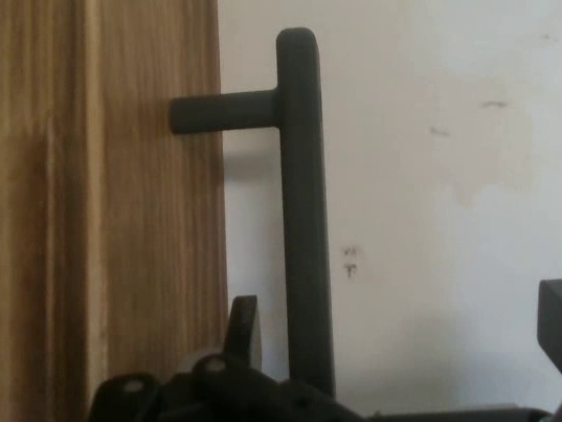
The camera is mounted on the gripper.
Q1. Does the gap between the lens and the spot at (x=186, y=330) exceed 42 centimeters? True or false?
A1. false

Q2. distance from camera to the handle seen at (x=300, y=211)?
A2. Around 21.7 centimeters.

